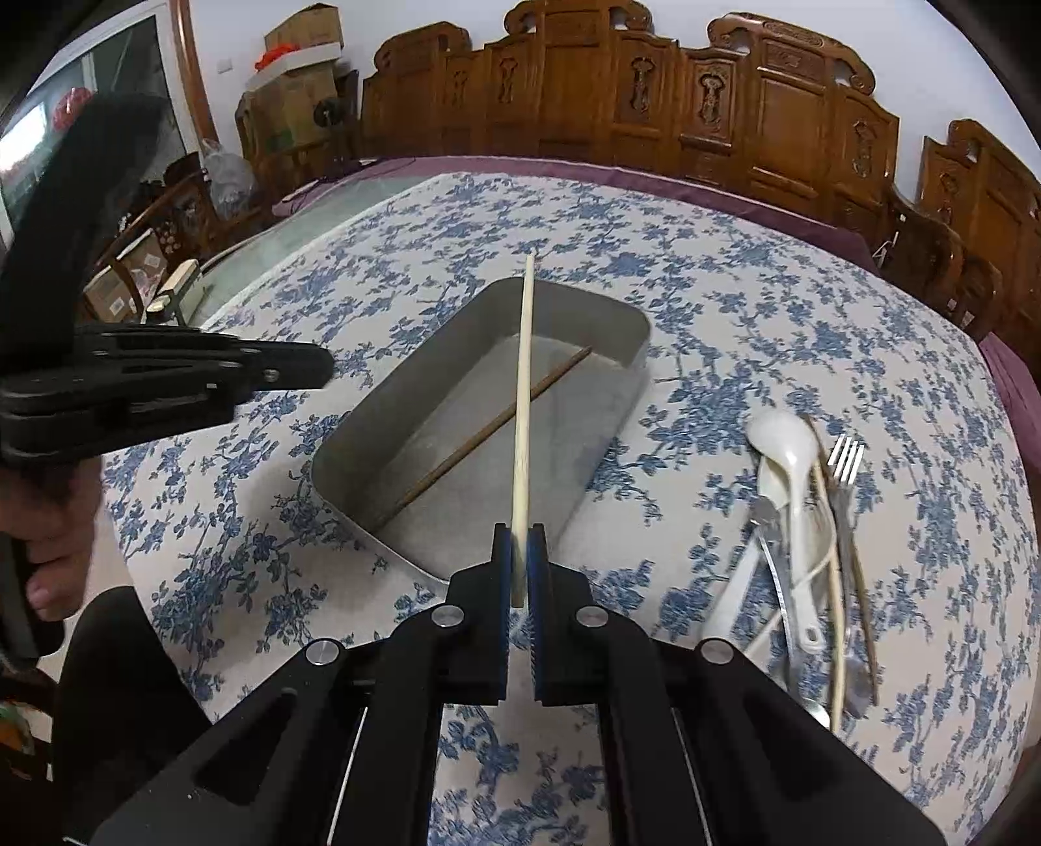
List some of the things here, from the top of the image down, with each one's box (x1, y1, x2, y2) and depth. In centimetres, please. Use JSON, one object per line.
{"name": "clear plastic bag", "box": [201, 139, 257, 220], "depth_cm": 115.8}
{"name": "gray metal tray", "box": [313, 277, 650, 582], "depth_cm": 29.2}
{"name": "white plastic spoon", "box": [746, 409, 824, 655], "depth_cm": 21.7}
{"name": "white plastic spoon", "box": [757, 455, 789, 512], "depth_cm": 21.3}
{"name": "silver metal spoon", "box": [750, 496, 830, 729], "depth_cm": 18.8}
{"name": "white plastic spoon", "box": [700, 530, 760, 640], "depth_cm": 17.0}

